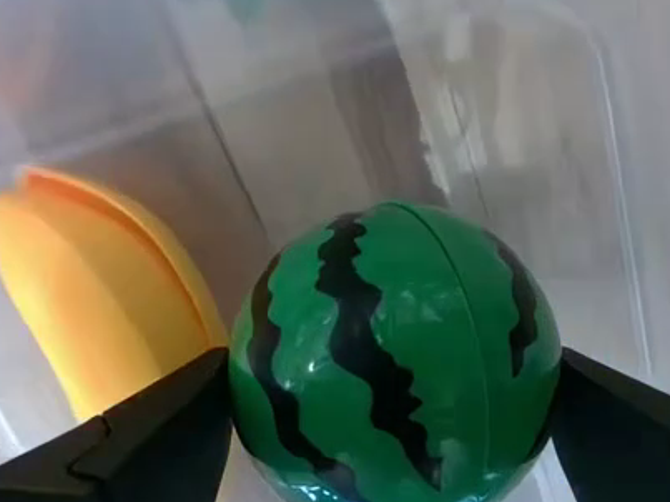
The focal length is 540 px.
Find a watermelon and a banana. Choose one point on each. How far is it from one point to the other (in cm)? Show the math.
Watermelon: at (394, 373), depth ≈ 7.9 cm
Banana: at (88, 303), depth ≈ 10.5 cm
Gap in the image plane ≈ 5.8 cm
Depth gap = 10.5 − 7.9 = 2.6 cm
Distance = √(gap in the image plane² + depth gap²) = √(5.8² + 2.6²) = 6.4 cm
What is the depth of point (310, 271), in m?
0.086
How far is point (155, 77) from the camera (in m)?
0.120
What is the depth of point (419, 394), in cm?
7.9
